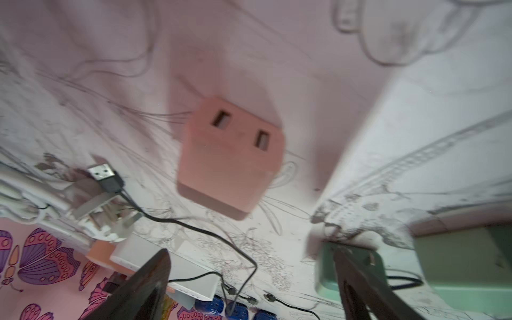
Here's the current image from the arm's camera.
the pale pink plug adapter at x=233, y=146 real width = 4 cm.
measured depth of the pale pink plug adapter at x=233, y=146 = 7 cm.
